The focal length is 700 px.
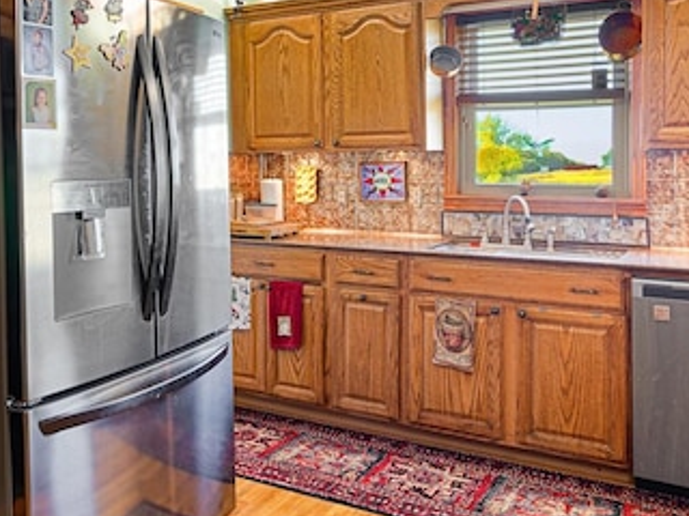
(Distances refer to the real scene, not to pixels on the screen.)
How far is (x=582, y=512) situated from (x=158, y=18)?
2.40m

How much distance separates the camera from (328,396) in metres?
3.64

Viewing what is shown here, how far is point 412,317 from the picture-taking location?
340 centimetres

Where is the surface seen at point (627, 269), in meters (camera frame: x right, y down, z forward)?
(1.12, 0.03, 3.00)

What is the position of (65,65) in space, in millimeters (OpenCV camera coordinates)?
(-736, -505, 1713)

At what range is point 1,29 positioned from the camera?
62.9 inches

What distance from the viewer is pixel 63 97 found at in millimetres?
1718

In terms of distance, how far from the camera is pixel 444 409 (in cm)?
339

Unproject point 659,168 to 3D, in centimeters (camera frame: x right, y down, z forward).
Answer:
(147, -44, 347)

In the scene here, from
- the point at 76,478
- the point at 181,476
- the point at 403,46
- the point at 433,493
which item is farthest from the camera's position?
the point at 403,46

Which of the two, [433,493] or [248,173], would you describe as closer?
[433,493]

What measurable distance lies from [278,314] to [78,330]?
72.8 inches

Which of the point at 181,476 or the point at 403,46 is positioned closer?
the point at 181,476

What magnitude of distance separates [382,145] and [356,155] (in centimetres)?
40

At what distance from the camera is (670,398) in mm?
2987

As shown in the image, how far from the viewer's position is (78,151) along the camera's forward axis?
1783 mm

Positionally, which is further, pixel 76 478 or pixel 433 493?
pixel 433 493

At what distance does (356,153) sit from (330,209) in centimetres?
38

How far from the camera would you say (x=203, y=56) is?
88.6 inches

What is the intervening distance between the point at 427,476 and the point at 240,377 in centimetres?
116

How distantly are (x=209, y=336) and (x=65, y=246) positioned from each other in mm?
747

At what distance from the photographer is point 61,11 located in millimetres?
1680

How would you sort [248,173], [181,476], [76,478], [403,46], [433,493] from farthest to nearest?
[248,173], [403,46], [433,493], [181,476], [76,478]
